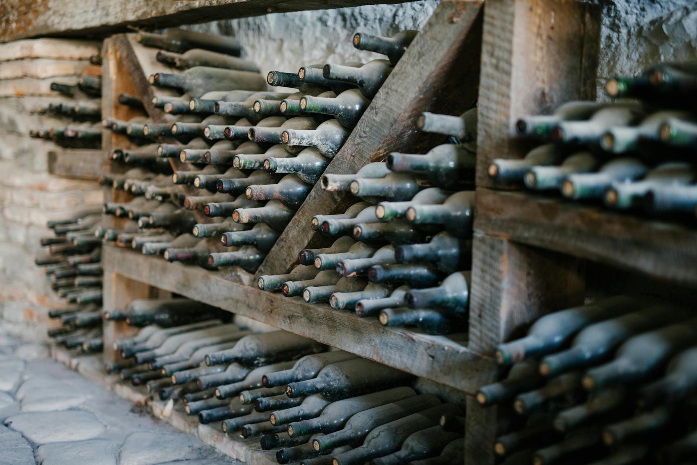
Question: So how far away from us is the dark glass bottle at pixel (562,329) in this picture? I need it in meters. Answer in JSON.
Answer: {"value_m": 1.6}

